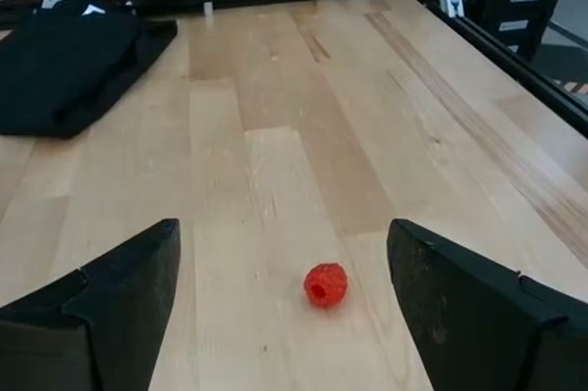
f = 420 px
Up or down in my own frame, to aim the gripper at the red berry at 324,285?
down
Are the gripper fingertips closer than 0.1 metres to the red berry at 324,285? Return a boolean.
false
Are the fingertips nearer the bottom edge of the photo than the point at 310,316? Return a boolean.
false
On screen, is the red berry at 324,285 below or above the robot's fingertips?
below
